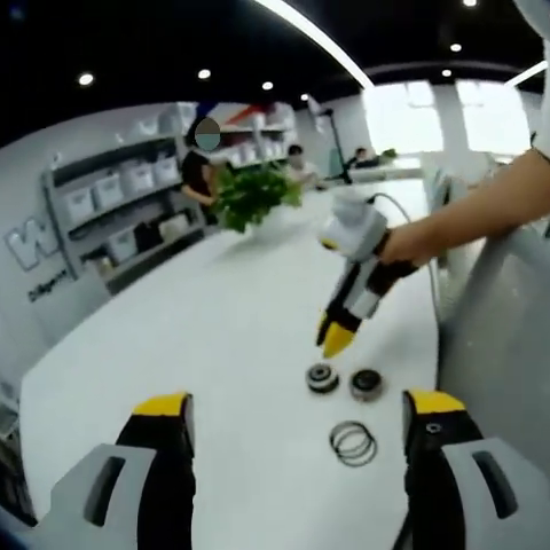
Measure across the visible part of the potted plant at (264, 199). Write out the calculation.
Physical span ~ 32.2 cm
Opposite edges: (215, 202), (300, 197)
Span in pixels = sqrt((300 - 215)**2 + (202 - 197)**2) = 85 px
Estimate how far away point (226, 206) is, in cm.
85.2
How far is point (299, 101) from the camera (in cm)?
430.1
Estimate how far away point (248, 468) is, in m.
0.213
